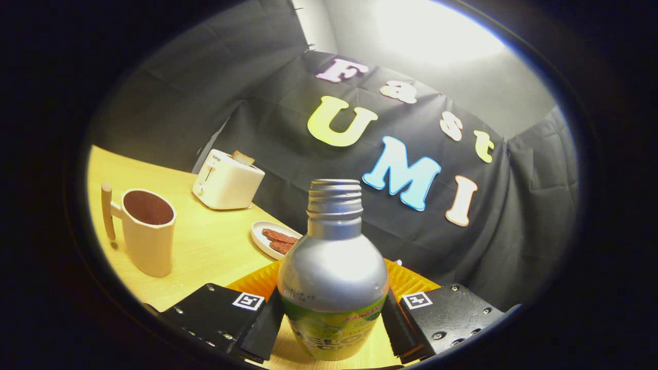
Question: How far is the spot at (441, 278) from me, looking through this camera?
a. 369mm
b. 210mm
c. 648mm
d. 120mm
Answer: c

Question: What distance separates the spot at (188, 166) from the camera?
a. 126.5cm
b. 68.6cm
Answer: b

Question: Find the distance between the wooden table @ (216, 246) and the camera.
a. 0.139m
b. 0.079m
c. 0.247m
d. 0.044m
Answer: c

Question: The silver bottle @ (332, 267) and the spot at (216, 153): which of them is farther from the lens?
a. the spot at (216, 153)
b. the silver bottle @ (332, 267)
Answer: a

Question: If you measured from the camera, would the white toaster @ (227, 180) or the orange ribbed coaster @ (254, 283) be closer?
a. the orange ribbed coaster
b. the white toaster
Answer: a

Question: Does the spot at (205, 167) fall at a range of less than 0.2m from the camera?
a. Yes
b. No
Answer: b

